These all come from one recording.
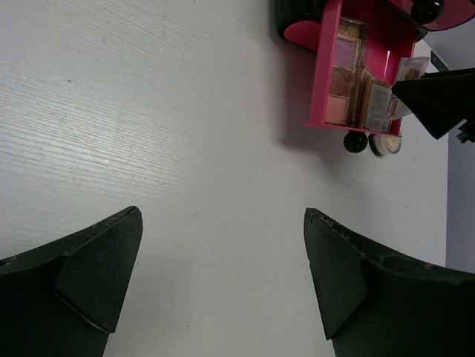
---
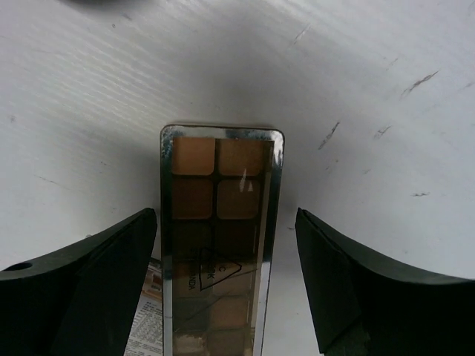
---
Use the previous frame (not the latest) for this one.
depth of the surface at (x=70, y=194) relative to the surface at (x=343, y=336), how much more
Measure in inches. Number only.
6.0
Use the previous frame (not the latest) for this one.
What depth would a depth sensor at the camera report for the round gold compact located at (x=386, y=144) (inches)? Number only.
19.5
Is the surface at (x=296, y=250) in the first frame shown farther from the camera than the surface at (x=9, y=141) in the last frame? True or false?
true
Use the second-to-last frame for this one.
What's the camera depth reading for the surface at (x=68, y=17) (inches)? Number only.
10.0
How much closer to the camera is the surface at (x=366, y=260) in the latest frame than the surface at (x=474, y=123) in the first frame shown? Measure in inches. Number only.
8.4
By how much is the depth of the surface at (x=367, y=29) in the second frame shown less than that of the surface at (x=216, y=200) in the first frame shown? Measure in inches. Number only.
8.5
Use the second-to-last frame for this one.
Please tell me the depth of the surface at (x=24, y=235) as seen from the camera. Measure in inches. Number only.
9.0
